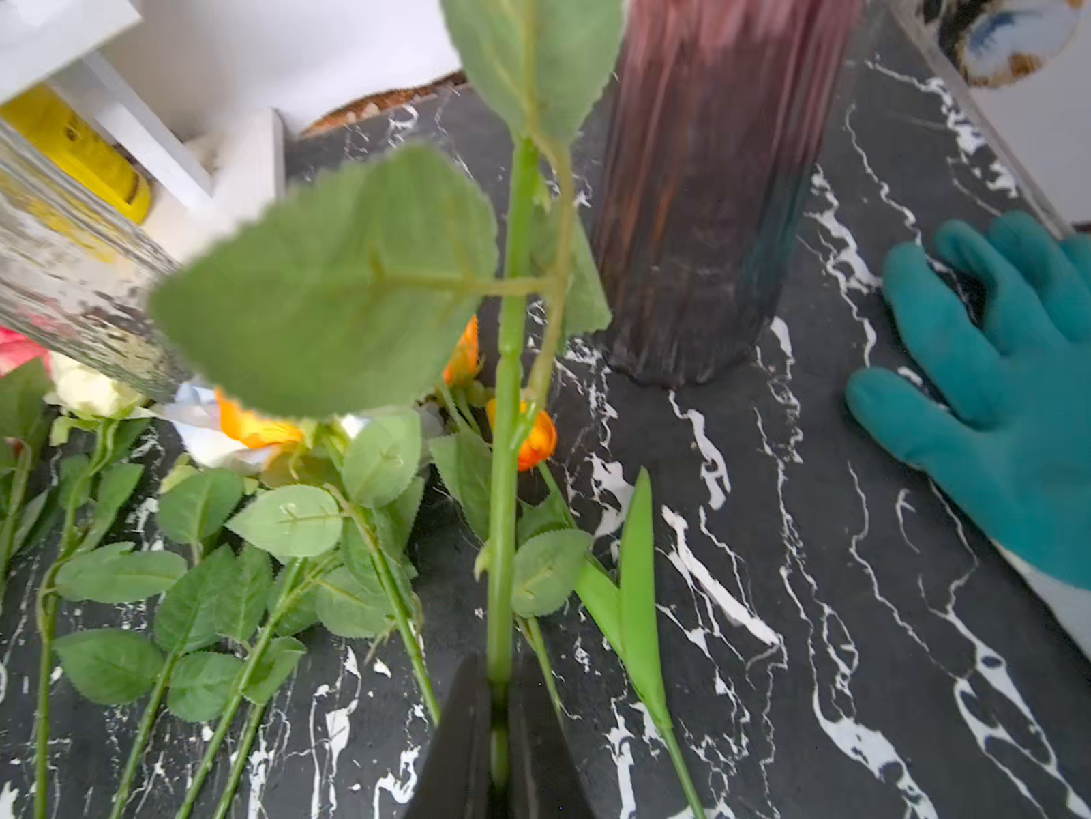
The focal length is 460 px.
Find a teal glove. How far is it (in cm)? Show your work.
Pixel: (1007, 436)
Endpoints: (1010, 214), (1010, 551)
Size in pixels = 551 - 214 = 337 px
Physical size: about 15.9 cm
Depth = focal length * physical size / size in pixels = 460 * 15.9 / 337 = 21.7 cm
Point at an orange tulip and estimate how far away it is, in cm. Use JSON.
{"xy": [548, 439], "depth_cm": 24.7}
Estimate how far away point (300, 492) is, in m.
0.216
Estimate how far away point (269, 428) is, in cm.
24.7
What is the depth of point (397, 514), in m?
0.234
